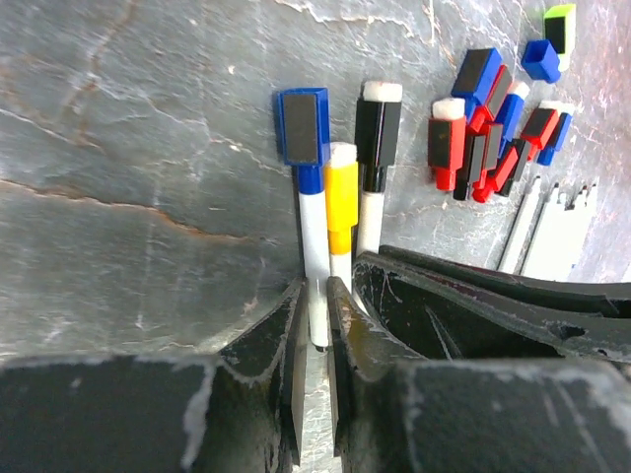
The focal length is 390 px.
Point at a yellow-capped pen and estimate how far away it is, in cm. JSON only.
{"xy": [340, 169], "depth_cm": 13.2}
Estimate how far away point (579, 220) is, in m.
0.35
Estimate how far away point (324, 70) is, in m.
0.13
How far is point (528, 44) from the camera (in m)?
0.21
